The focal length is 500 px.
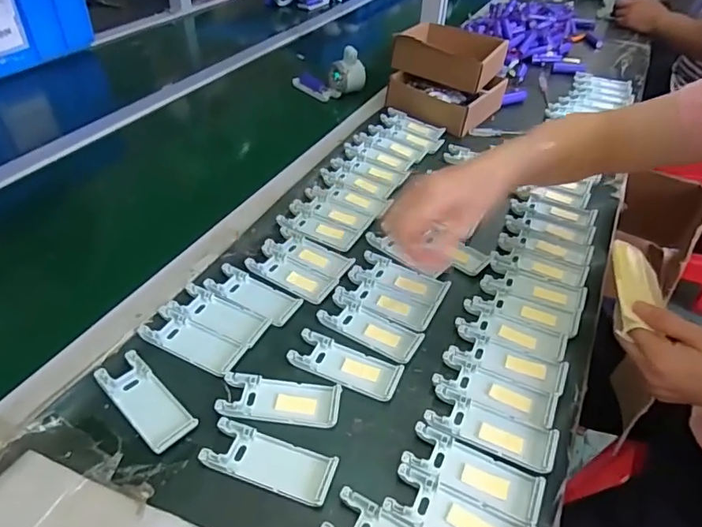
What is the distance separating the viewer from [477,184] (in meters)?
0.455

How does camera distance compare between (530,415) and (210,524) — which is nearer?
(210,524)

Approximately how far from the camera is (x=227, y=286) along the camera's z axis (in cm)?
53.7

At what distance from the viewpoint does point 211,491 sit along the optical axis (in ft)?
1.231

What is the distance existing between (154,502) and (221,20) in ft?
4.881

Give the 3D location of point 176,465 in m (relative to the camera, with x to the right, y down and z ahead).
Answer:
(-0.139, 0.161, 0.396)

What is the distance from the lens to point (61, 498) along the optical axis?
363 millimetres

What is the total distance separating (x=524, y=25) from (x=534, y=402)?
38.60 inches

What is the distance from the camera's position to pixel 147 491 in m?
0.366

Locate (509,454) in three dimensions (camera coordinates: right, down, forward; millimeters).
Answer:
(129, 155, 410)

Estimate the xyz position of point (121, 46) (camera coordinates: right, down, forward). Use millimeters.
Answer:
(-534, -504, 1137)

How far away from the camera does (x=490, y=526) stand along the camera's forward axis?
0.367m

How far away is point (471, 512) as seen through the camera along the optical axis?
376 mm

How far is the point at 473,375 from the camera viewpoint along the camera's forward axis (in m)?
0.470

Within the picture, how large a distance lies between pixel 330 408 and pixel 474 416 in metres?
0.126

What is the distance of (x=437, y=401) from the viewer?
1.469 ft

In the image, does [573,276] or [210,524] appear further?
[573,276]

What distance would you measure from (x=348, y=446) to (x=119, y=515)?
175mm

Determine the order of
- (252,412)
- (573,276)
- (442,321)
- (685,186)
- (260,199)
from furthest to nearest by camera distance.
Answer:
(685,186), (260,199), (573,276), (442,321), (252,412)

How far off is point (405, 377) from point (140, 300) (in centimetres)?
28.2

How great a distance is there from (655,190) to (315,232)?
943 mm

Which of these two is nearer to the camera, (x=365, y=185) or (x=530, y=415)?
(x=530, y=415)

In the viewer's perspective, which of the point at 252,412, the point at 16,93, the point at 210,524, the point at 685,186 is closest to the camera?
the point at 210,524
